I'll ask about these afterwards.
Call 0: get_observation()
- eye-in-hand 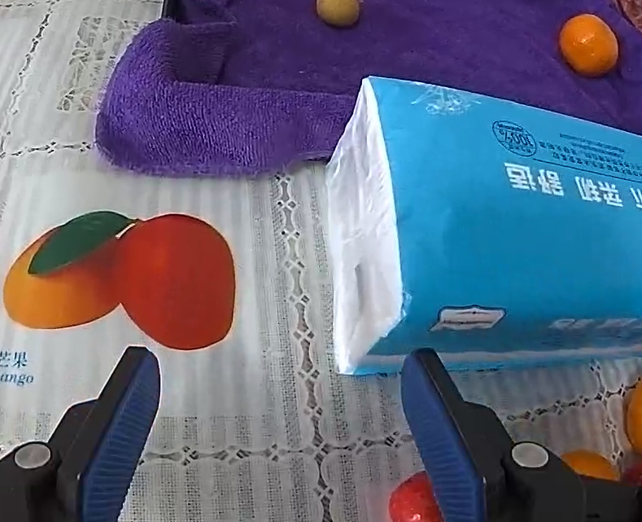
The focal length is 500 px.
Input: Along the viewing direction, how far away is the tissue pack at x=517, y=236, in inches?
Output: 5.2
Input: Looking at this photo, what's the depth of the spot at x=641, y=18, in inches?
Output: 13.4
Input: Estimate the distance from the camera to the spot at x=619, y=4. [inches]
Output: 13.0
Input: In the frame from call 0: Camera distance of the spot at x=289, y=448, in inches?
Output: 5.8
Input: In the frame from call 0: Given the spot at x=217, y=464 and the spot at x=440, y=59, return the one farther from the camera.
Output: spot at x=440, y=59
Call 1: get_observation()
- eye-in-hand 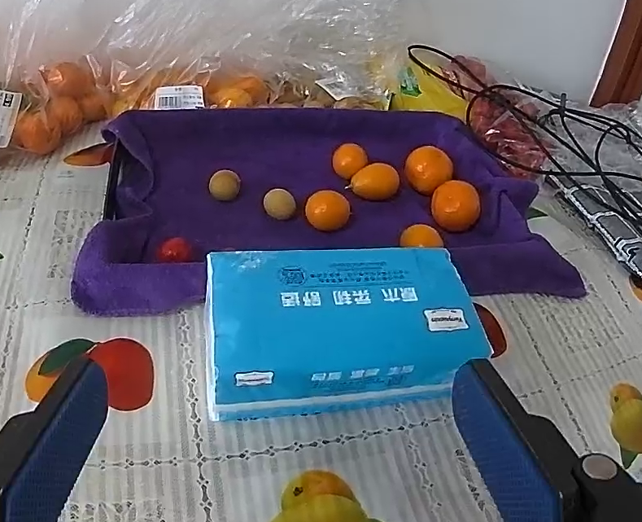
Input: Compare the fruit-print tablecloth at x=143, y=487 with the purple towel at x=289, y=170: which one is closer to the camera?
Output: fruit-print tablecloth
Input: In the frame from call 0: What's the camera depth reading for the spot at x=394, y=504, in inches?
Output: 5.4
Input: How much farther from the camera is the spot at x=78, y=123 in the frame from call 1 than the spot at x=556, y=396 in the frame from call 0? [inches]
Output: 10.9
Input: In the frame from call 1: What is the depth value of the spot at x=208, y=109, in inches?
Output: 17.7
